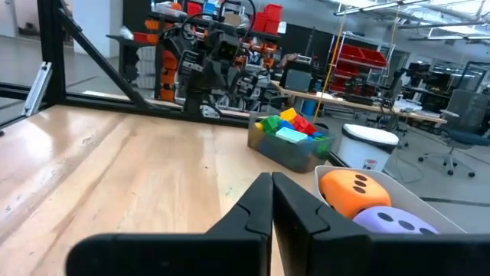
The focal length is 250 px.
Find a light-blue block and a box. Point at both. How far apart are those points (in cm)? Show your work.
Light-blue block: at (293, 136), depth ≈ 55.0 cm
Box: at (300, 156), depth ≈ 54.4 cm
Difference across the image ≈ 4.6 cm
Depth difference = 55.0 − 54.4 = 0.6 cm
Distance = √(difference across the image² + depth difference²) = √(4.6² + 0.6²) = 4.6 cm
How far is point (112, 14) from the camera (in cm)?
452.4
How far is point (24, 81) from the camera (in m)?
3.000
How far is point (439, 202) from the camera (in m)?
2.547
